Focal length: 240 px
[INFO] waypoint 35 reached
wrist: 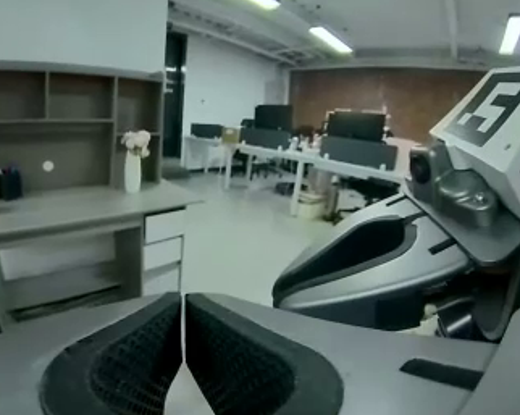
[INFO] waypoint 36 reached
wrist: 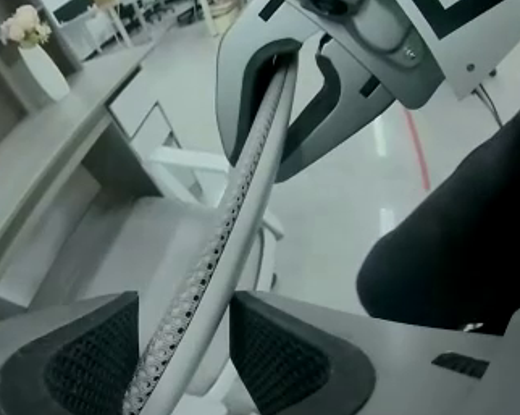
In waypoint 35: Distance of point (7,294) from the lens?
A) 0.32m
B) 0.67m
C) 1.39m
B)
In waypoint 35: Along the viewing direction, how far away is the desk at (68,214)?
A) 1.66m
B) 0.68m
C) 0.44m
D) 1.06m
B)
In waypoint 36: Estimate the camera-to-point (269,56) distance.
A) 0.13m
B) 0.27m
A)
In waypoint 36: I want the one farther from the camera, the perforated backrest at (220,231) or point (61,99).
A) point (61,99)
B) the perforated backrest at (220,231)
A)
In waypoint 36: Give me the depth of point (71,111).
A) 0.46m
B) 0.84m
A)
